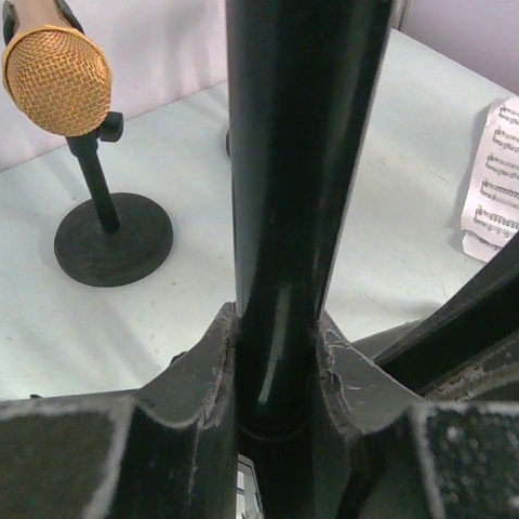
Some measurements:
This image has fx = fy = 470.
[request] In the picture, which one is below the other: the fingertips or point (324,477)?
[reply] point (324,477)
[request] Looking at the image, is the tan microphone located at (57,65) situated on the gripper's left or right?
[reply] left
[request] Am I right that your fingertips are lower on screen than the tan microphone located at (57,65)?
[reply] yes
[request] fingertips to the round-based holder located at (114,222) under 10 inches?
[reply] no
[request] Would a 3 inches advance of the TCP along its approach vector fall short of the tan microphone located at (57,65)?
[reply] yes
